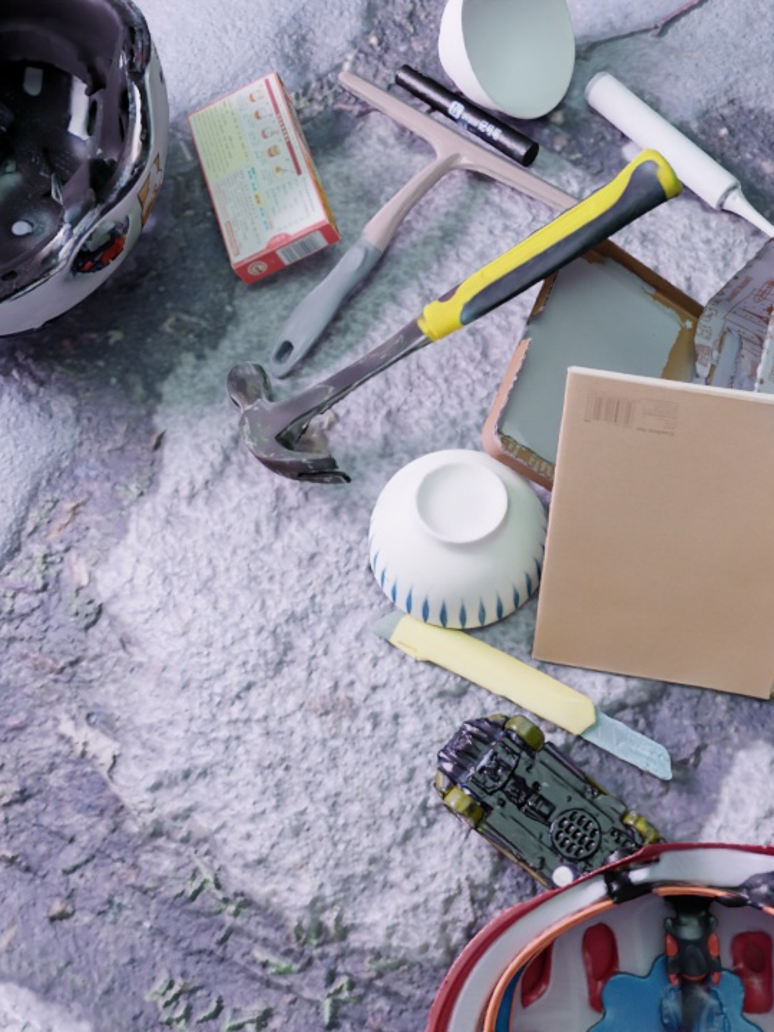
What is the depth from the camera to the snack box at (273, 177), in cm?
95.2
